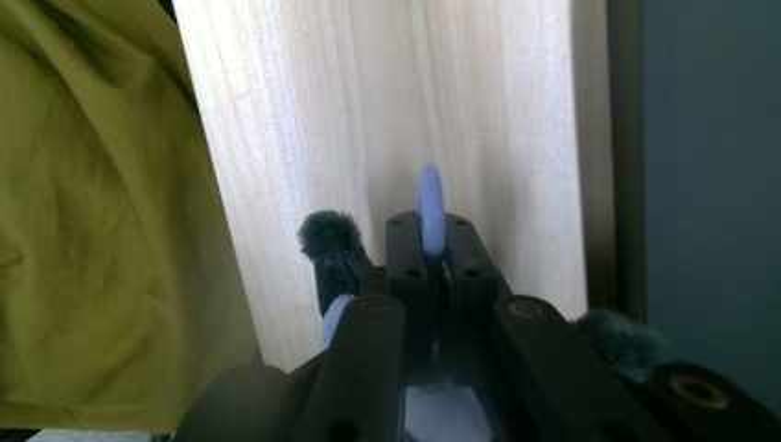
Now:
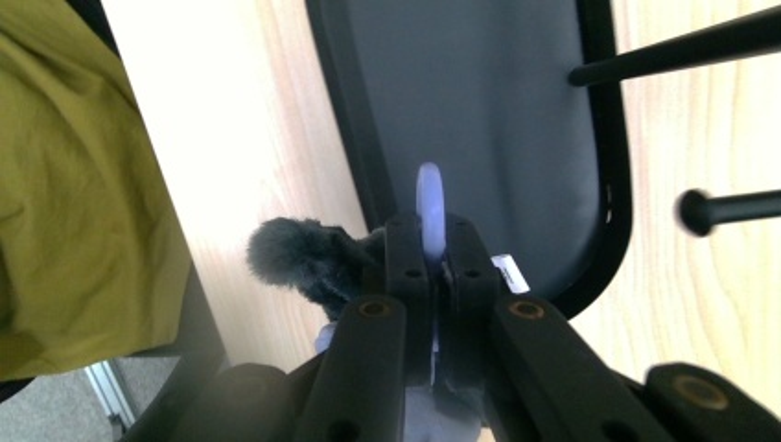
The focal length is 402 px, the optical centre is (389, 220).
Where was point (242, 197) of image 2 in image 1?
hidden
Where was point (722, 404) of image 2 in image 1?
on the gripper
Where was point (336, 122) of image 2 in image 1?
[587, 190]
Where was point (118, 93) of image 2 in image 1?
[174, 84]
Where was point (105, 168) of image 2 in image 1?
[145, 205]
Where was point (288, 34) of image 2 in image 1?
out of view
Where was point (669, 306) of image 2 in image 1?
out of view
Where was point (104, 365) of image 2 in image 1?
hidden
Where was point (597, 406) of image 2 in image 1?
on the gripper
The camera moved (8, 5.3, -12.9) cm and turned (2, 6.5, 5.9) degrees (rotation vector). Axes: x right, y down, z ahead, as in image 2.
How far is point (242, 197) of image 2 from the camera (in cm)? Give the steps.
Same point in image 1: hidden, so can't triangulate
Depth: about 27.6 cm
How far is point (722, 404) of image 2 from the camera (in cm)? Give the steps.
Same point in image 1: it moves with the camera, so can't triangulate
Depth: about 5.2 cm
